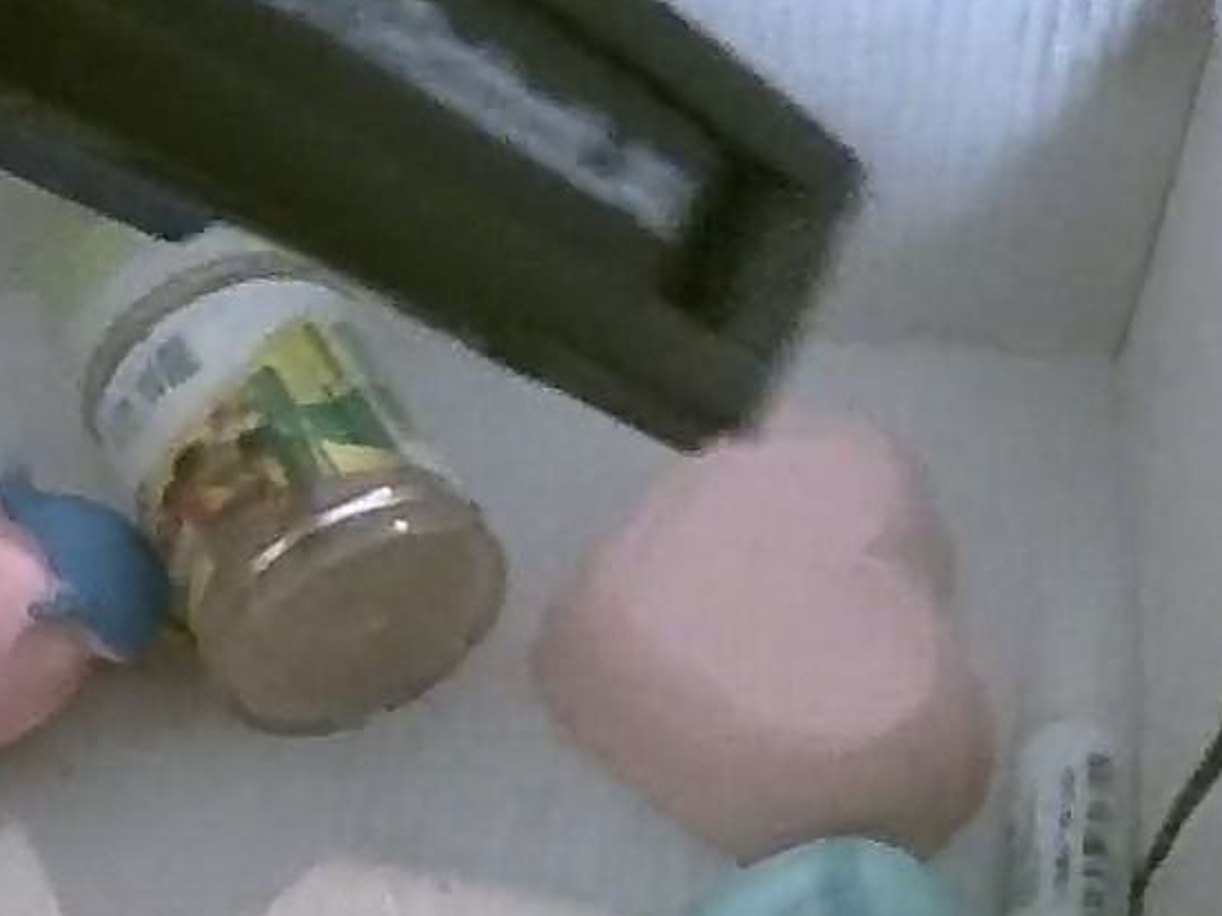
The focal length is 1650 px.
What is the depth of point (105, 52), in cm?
6.9
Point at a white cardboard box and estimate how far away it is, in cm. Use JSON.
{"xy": [979, 36], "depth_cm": 22.1}
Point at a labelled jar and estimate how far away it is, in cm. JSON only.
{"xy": [280, 480], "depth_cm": 21.9}
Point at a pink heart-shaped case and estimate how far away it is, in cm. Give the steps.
Position in the image: (768, 635)
Opposite edges: (554, 717), (950, 607)
Size in the image = √((950 − 554)² + (717 − 607)²) = 411 px
True size ≈ 6.0 cm
Distance = focal length × true size / size in the image = 1650 × 6.0 / 411 = 24.1 cm
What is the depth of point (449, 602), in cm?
23.6
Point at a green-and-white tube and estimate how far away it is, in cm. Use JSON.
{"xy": [1067, 906], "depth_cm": 20.9}
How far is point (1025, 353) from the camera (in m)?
0.274
